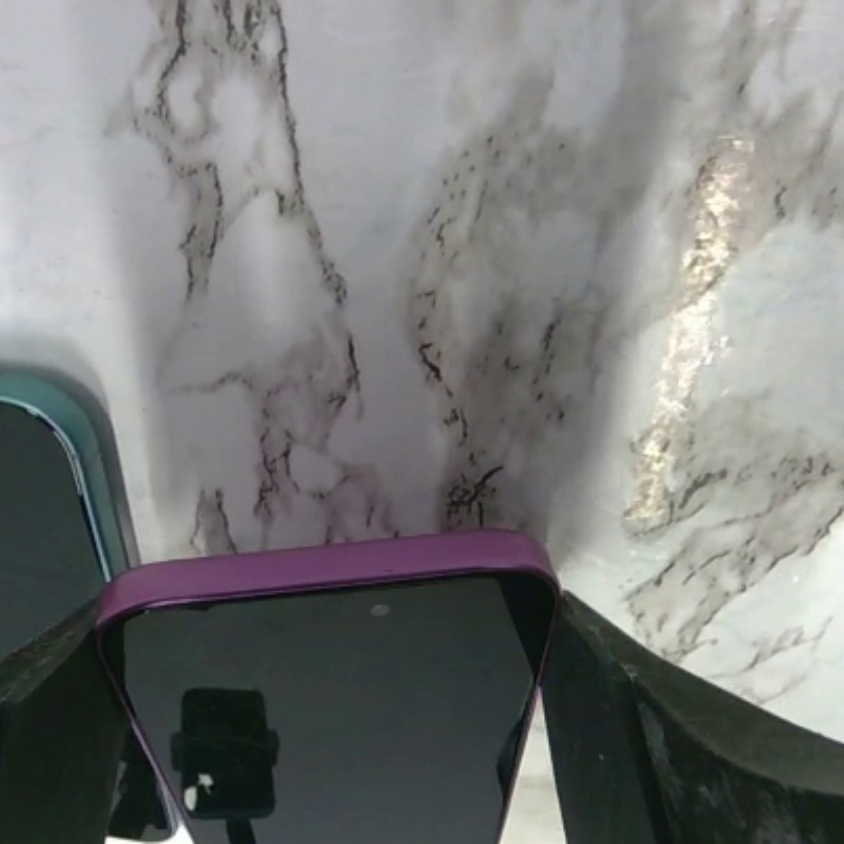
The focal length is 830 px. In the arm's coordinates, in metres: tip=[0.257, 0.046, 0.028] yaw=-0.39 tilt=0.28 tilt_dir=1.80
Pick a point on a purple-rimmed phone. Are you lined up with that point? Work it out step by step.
Purple-rimmed phone: pixel (327, 731)
Spot straight below the gripper: (340, 613)
Offset right in the picture: about -0.002 m
Offset up in the picture: about -0.024 m
Picture right, in the arm's axes = (cos(yaw), sin(yaw)) = (cos(-0.39), sin(-0.39)) = (0.925, -0.380)
Picture up, in the arm's axes = (-sin(yaw), cos(yaw)) = (0.380, 0.925)
Move = offset right * picture right + offset up * picture up = -0.002 * (0.925, -0.380) + (-0.024) * (0.380, 0.925) = (-0.011, -0.021) m
New position = tip + move = (0.257, 0.046) + (-0.011, -0.021) = (0.246, 0.025) m
Distance to move = sqrt((-0.011)^2 + (-0.021)^2) = 0.024 m
Lined up (within 0.02 m)? 0.024 >= 0.02, so no
